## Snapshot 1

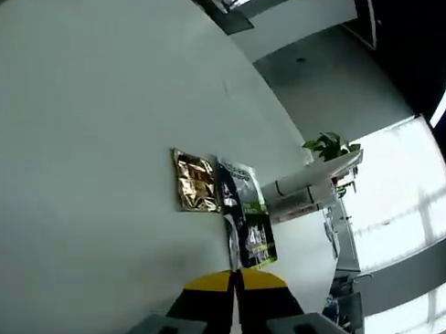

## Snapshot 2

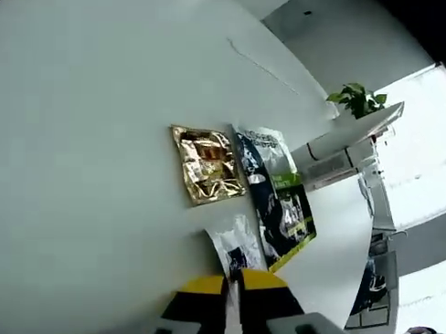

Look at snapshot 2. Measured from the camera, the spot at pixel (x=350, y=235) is 415 millimeters away.
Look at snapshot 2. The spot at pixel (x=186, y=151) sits 145 millimeters from the camera.
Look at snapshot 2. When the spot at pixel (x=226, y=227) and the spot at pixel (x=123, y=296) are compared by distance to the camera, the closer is the spot at pixel (x=123, y=296).
